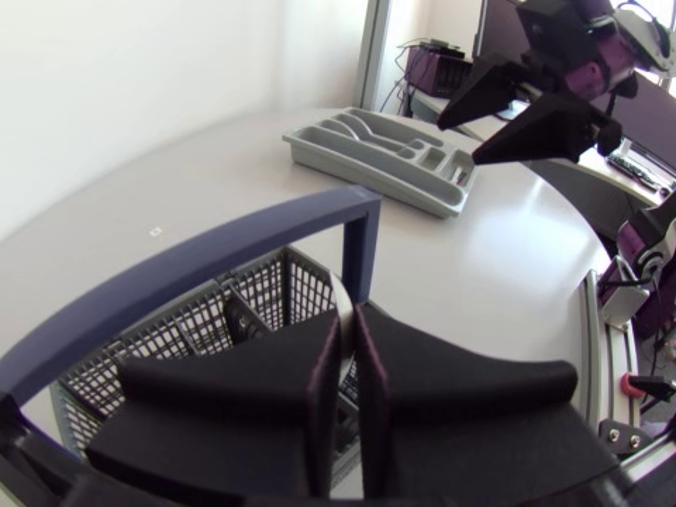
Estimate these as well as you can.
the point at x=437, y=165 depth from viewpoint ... 25.2 inches
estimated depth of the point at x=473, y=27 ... 61.4 inches
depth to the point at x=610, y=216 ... 64.7 inches
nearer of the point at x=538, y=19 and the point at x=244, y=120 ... The point at x=538, y=19
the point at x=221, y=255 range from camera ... 4.1 inches
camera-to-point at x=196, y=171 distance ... 22.2 inches
